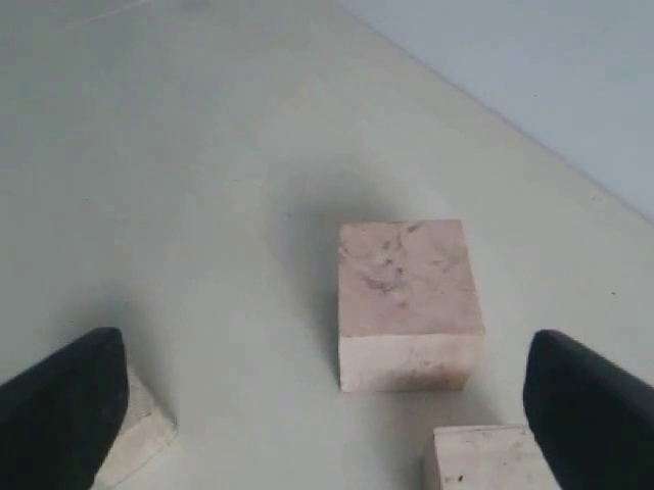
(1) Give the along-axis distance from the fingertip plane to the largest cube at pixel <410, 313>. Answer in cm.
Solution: Looks like 13.3 centimetres.
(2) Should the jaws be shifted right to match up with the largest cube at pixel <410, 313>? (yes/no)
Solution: Yes.
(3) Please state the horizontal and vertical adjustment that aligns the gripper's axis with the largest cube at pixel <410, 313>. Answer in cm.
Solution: It's 4.7 centimetres to the right and 6.6 centimetres down.
